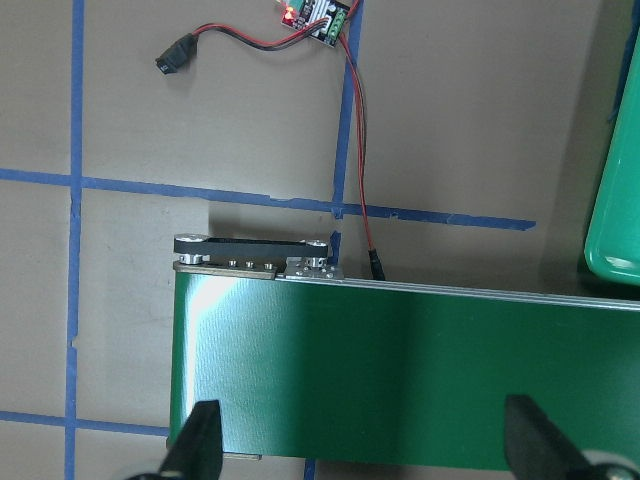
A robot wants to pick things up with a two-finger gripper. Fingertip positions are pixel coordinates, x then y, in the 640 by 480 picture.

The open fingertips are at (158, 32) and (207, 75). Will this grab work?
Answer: Yes

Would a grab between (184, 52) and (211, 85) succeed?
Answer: No

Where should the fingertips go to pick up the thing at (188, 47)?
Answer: [[166, 39], [197, 73]]

